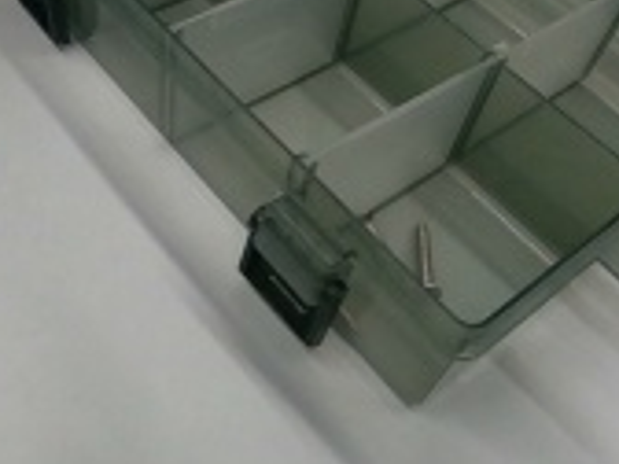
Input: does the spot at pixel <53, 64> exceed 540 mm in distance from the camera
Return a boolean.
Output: false
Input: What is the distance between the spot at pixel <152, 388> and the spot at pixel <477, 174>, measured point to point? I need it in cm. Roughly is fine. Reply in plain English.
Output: The straight-line distance between the spot at pixel <152, 388> and the spot at pixel <477, 174> is 11 cm.
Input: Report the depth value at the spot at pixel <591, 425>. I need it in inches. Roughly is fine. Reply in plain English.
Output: The spot at pixel <591, 425> lies at roughly 8 in from the camera.
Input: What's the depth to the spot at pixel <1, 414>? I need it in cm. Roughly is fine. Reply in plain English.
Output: Seen from the camera, the spot at pixel <1, 414> lies at a depth of 17 cm.
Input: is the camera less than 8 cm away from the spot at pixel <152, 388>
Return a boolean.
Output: false
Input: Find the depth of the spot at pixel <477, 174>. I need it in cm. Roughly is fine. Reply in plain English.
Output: The depth of the spot at pixel <477, 174> is 22 cm.
